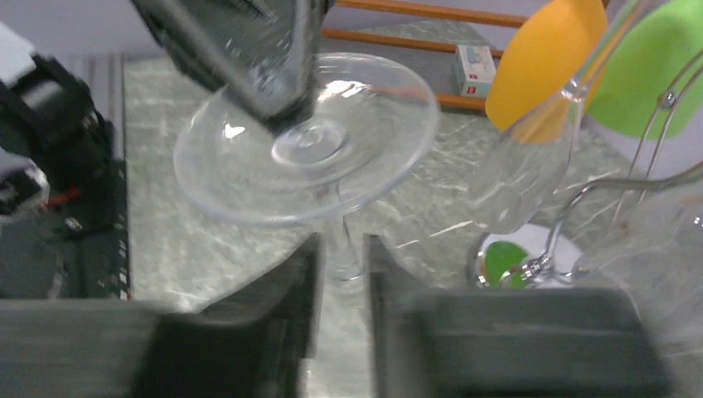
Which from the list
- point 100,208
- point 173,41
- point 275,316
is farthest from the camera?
point 100,208

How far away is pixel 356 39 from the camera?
68.6cm

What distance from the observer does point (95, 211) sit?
1.371ft

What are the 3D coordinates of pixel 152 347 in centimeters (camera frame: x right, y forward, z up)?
(-2.1, 3.6, -1.5)

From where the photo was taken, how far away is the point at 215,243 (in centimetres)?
41.5

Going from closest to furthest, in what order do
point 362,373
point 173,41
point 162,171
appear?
point 173,41 < point 362,373 < point 162,171

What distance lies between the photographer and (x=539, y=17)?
0.861 ft

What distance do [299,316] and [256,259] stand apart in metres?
0.326

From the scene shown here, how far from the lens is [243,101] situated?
0.104 metres

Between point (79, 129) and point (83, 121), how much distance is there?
0.014 meters

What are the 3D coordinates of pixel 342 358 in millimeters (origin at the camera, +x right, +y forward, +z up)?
(-15, 346, -155)

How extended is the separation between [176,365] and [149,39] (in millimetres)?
757

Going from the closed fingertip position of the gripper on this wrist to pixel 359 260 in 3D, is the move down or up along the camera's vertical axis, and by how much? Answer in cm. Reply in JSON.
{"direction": "down", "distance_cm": 5.3}

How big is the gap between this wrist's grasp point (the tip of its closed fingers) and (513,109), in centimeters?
21.9

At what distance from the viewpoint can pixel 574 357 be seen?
0.031 meters

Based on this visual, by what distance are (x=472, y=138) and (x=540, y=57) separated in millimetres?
301

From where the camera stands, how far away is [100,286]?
14.60 inches

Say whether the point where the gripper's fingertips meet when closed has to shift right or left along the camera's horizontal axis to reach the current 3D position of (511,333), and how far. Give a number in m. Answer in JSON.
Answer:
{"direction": "right", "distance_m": 0.019}

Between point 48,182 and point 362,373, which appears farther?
point 48,182

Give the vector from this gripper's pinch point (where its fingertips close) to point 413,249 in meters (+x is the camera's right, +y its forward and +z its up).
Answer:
(0.071, 0.278, -0.044)

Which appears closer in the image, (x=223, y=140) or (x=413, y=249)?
(x=223, y=140)

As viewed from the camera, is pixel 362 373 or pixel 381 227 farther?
pixel 381 227

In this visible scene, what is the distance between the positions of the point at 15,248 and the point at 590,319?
533 millimetres

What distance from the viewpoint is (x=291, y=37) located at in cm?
10.7

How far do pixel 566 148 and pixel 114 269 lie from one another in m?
0.437

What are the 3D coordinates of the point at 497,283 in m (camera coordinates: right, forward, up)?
(0.151, 0.388, -0.093)

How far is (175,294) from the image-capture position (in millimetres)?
374
